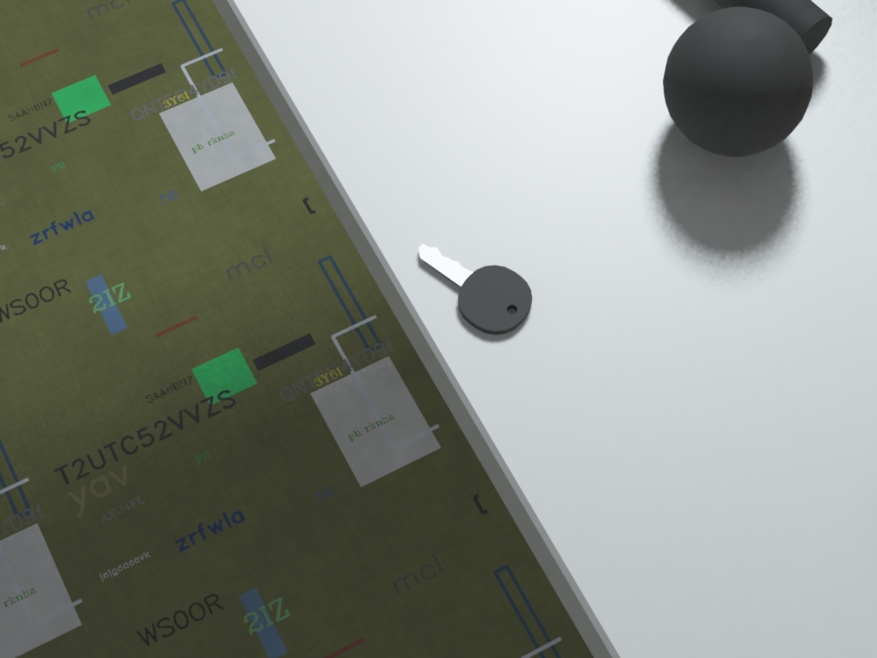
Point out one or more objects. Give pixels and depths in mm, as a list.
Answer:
- ball (738, 81): 571 mm

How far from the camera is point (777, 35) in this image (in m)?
0.576

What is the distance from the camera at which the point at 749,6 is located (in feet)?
2.052

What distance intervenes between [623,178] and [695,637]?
18.4 cm

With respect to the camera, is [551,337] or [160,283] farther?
[160,283]

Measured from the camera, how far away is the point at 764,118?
1.891 feet

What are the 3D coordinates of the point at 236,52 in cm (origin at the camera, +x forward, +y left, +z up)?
(168.9, 21.9, 30.0)

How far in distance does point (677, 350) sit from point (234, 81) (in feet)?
3.832

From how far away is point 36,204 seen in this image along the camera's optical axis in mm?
1603

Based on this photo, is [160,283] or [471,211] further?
[160,283]

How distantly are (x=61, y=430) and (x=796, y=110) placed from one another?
1.051 meters

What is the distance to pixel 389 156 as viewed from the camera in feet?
2.023

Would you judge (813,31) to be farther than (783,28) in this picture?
Yes

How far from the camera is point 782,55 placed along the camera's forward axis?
0.573m

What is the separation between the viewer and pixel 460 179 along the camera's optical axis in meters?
0.612

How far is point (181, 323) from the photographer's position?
1543 mm

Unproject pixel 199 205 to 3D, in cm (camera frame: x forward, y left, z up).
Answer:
(160.3, 24.6, 12.7)

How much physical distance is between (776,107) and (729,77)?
0.83 inches
